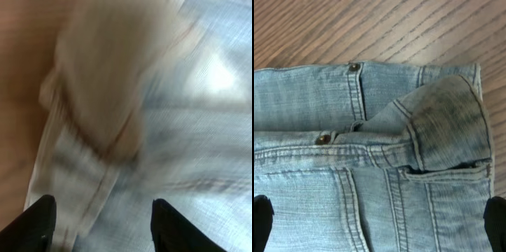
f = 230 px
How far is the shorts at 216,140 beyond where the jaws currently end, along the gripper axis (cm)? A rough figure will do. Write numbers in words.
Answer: five centimetres
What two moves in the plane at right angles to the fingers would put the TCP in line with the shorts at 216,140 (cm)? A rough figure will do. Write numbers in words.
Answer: right by seven centimetres; up by zero centimetres
